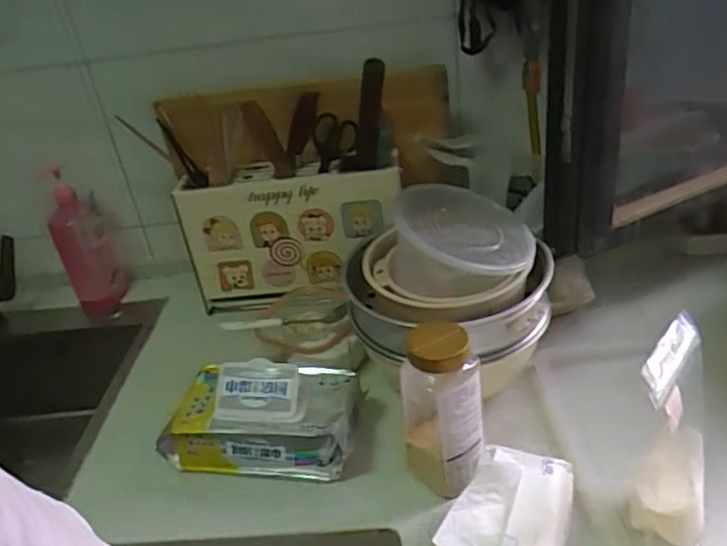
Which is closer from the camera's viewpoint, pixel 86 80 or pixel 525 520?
pixel 525 520

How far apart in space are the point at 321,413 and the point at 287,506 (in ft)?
0.363

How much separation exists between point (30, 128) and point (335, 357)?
25.57 inches

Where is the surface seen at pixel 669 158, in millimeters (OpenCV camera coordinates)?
(468, -175, 947)

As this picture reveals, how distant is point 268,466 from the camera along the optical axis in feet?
2.428

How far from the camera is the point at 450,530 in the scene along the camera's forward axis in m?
0.548

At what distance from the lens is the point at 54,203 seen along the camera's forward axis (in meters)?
1.054

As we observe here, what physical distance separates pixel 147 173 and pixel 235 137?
188 mm

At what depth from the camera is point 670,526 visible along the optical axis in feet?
1.936

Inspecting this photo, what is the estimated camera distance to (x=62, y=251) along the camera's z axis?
1103 millimetres

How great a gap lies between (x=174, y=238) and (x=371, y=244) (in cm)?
43.0

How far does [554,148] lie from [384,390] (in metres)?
0.392

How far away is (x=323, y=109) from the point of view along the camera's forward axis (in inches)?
34.50

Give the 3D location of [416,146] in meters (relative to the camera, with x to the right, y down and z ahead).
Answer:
(0.080, -0.190, 0.931)

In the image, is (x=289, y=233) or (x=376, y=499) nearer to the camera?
(x=376, y=499)

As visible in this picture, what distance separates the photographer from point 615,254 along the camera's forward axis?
1022 millimetres

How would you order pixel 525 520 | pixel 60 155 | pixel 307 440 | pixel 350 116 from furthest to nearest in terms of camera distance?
pixel 60 155, pixel 350 116, pixel 307 440, pixel 525 520

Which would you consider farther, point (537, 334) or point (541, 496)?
point (537, 334)

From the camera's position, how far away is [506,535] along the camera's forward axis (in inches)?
21.62

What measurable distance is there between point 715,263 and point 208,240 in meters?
0.826

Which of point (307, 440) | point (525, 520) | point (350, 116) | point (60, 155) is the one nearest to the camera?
point (525, 520)

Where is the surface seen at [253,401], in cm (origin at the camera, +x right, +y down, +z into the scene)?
(-12.9, 15.1, 72.7)

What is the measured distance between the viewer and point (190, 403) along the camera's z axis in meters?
0.761
